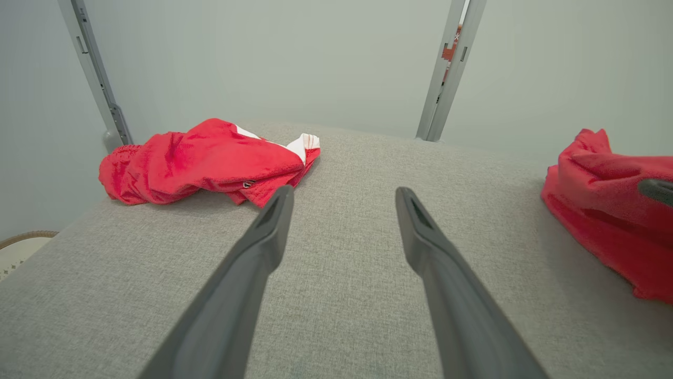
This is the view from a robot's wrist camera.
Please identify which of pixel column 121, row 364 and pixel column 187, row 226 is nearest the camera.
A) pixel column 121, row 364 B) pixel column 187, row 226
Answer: A)
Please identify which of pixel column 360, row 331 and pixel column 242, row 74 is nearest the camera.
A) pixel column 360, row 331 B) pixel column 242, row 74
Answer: A)
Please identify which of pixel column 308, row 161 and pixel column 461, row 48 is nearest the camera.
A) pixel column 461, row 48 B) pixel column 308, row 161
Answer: B)
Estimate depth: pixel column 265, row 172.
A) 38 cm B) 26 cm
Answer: B)
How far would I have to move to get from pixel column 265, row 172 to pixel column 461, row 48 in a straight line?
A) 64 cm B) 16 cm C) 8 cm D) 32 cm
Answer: A)
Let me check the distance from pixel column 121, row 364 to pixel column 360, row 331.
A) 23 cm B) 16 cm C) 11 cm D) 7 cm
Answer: B)
